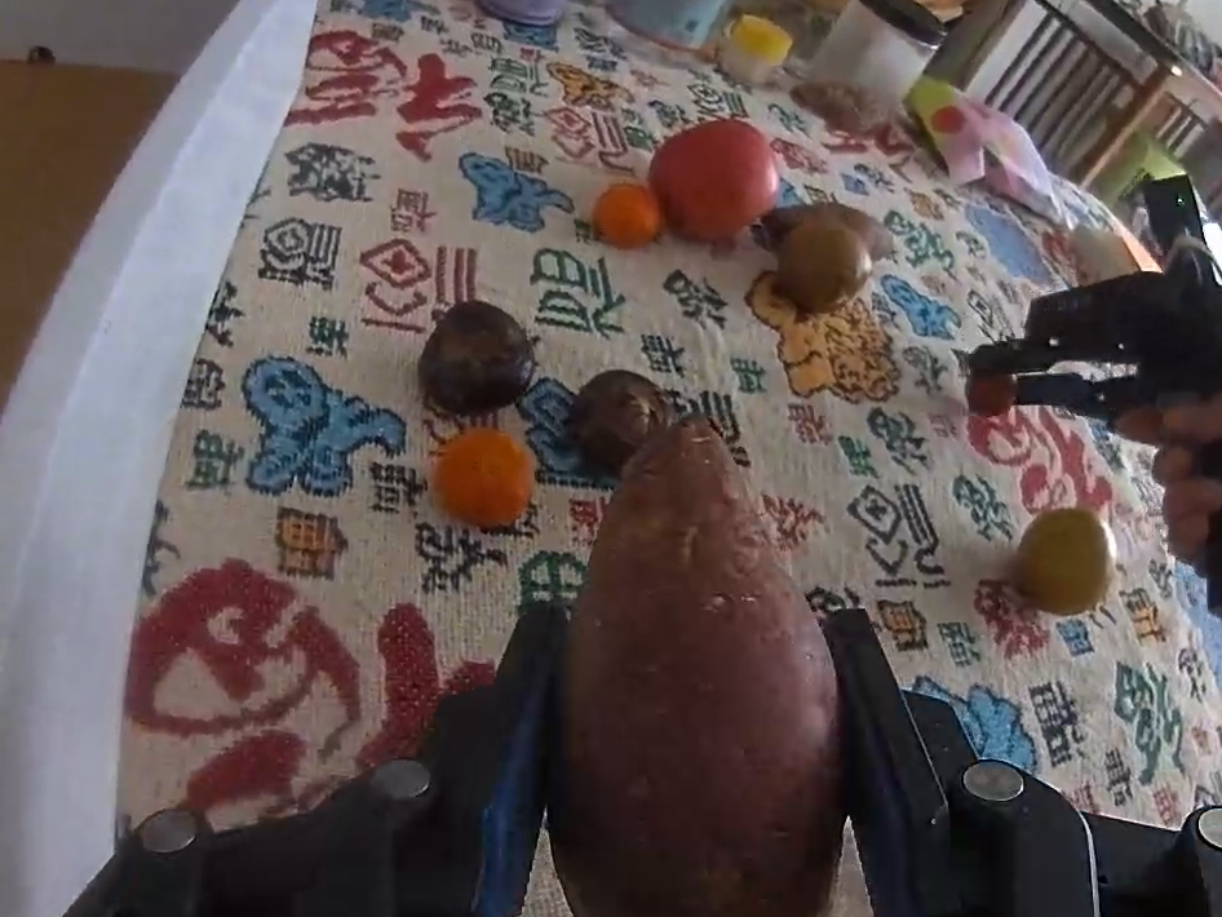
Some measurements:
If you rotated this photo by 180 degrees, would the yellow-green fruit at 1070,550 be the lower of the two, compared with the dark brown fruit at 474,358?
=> no
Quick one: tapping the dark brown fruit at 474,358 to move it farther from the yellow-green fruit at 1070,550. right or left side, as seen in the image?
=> right
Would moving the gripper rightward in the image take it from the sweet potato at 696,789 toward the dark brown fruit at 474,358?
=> no
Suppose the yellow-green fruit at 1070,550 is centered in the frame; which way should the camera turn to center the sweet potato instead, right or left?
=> left
